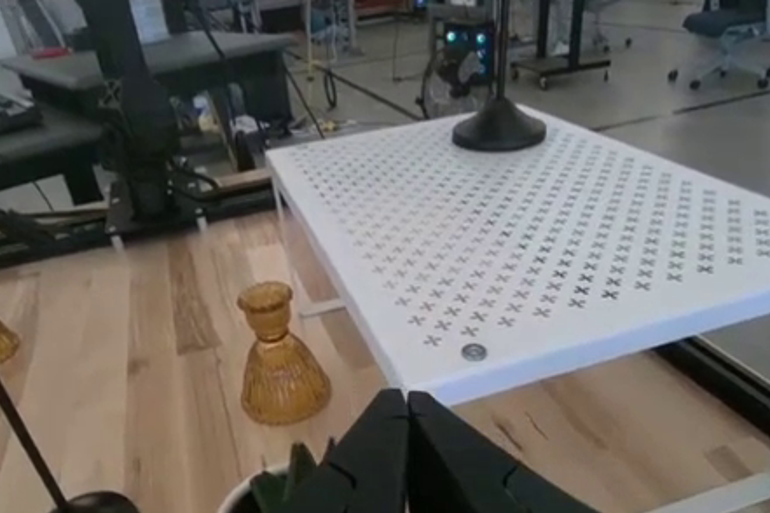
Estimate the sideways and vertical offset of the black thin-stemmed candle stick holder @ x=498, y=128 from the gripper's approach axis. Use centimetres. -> right: 9.3 cm, up: 4.0 cm
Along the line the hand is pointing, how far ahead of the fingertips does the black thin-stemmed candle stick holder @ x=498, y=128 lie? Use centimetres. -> about 32.9 cm
